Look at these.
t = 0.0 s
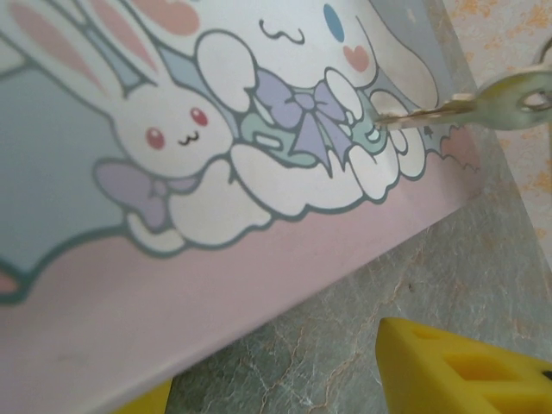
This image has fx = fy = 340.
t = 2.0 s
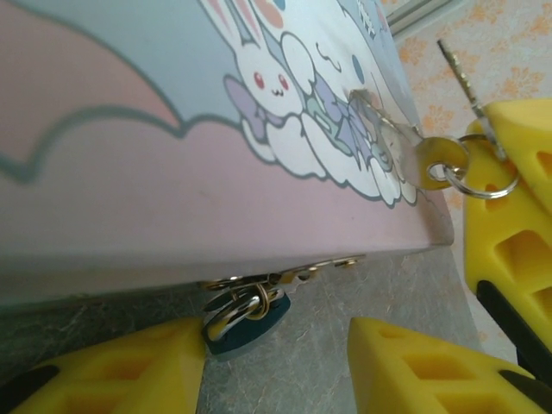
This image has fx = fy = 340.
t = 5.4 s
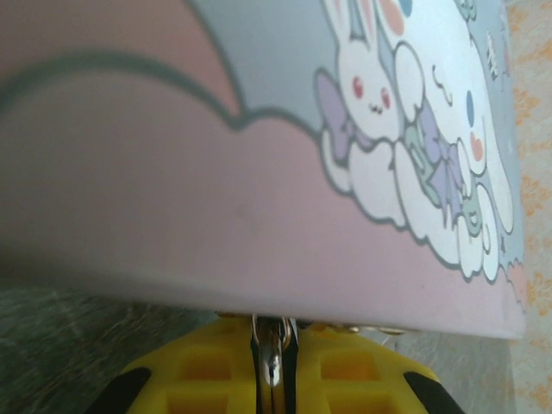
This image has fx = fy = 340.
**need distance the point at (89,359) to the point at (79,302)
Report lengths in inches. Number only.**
0.5

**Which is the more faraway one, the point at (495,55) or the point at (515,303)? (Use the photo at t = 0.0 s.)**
point at (495,55)

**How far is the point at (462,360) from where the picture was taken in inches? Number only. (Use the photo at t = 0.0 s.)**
2.8

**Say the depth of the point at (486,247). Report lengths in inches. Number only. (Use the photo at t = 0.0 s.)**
12.1

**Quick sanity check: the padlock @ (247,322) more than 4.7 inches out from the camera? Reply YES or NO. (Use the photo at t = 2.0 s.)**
NO

